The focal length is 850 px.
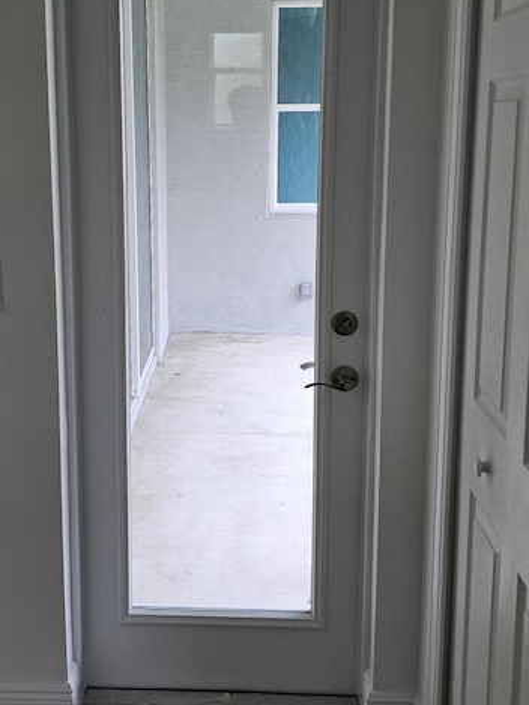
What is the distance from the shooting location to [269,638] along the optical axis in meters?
2.30

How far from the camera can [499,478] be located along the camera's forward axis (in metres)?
1.52

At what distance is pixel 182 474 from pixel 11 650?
0.61m

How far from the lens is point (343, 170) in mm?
1991

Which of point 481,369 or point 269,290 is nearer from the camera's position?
point 481,369

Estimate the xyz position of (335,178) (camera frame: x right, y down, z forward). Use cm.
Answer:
(17, -41, 200)

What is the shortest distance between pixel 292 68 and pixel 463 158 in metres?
0.57

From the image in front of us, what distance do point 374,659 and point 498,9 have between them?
151cm

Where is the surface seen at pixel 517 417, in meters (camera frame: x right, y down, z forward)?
(0.40, 0.10, 1.39)

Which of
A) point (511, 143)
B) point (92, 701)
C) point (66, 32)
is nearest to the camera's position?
point (511, 143)

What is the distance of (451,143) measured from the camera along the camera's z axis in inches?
68.0

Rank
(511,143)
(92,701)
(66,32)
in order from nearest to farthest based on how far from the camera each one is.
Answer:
(511,143), (66,32), (92,701)

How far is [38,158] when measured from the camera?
6.05 ft

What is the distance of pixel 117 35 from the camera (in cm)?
189

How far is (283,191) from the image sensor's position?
265cm

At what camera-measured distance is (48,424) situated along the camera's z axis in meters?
2.02

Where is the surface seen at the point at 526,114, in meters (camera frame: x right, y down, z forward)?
(0.40, -0.37, 1.32)

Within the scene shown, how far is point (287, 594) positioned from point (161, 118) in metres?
1.35

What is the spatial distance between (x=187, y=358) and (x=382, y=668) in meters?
0.97

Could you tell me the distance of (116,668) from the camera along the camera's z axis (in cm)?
233

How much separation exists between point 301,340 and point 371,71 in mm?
763

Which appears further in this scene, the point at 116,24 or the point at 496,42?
the point at 116,24

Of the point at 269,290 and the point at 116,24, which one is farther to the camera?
the point at 269,290
